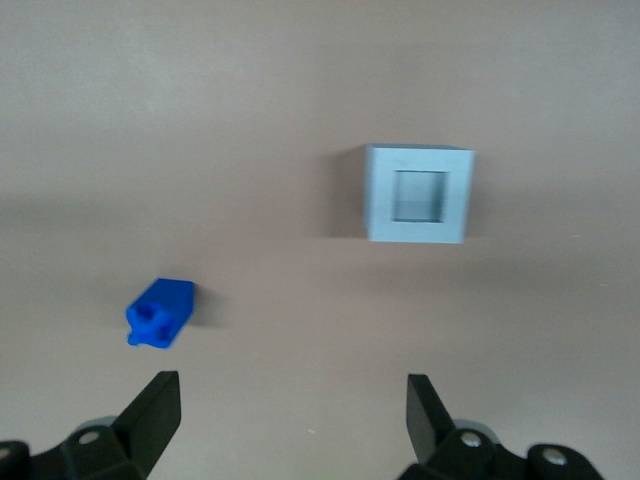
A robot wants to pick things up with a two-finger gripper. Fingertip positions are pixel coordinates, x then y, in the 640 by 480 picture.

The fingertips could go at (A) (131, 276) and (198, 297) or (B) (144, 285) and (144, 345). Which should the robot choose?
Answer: B

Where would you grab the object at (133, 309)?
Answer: [[123, 307], [188, 327]]

